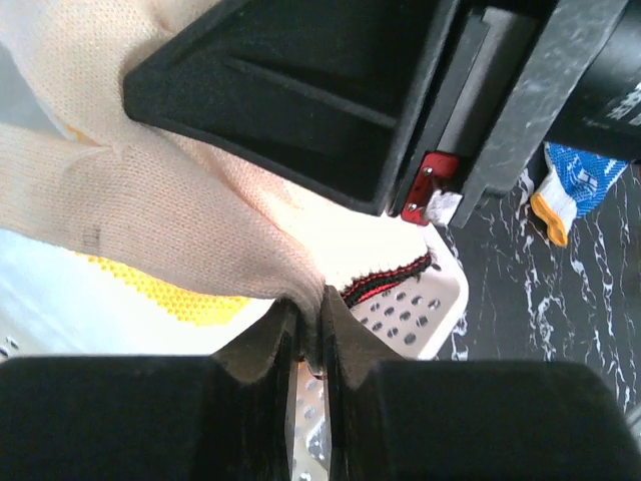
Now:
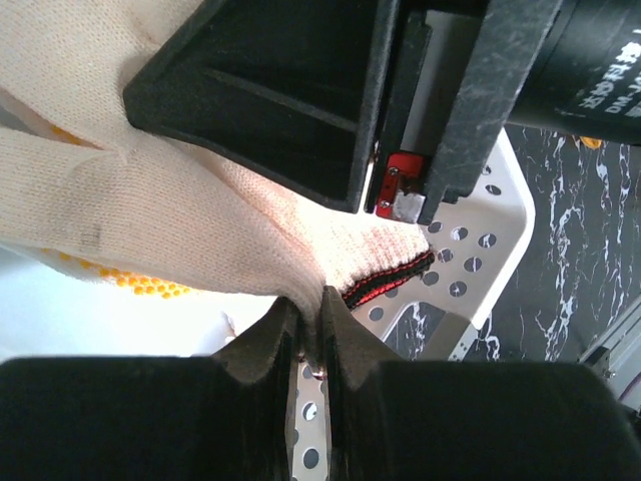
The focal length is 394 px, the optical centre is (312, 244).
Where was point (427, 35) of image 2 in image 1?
moved
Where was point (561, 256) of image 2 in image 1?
[545, 340]
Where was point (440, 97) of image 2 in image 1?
moved
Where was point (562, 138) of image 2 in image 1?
[530, 237]
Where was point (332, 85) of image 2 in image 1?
moved
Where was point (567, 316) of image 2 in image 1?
hidden
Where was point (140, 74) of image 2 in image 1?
moved
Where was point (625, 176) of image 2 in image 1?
[605, 273]
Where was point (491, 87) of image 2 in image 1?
moved
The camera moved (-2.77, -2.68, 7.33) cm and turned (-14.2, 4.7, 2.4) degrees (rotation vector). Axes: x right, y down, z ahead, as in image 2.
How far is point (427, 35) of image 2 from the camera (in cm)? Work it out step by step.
Match in image 1: it moved, so can't triangulate
Depth by eye ≈ 6.8 cm
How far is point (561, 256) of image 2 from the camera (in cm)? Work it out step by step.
Match in image 1: (545, 340)
Lens distortion: small
With the camera's turn undone = (545, 340) rotated by (14.2, -4.7, -2.4) degrees = (500, 230)
Shift in x = 500 - 561 = -61 px
Pixels from centre = 500 - 312 = 188 px
Depth = (focal length · move right - pixels from centre · move ahead) / shift = (394 · (-2.77) - 188 · 7.33) / (-61) = (-1091.38 - 1378.04) / (-61) = -2469.42 / (-61) = 40.5 cm
